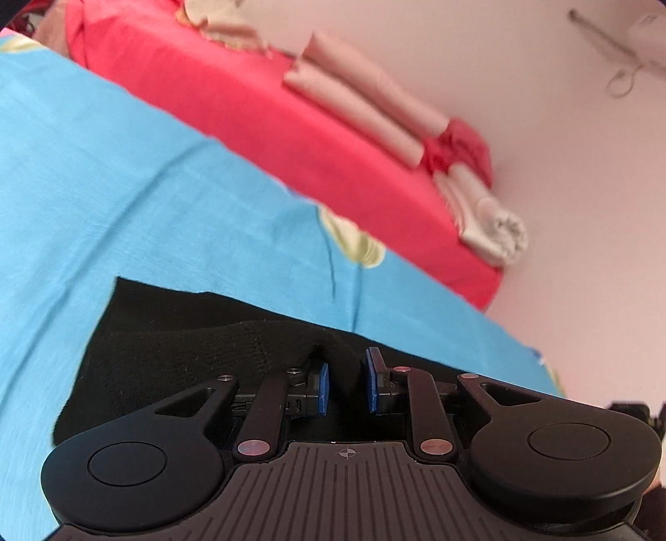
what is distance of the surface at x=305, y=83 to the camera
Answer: Roughly 678 millimeters.
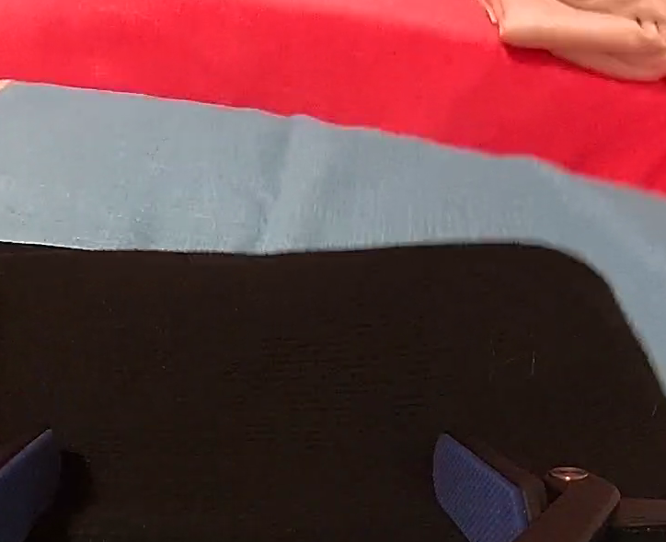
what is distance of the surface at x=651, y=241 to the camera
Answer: Roughly 311 millimeters.
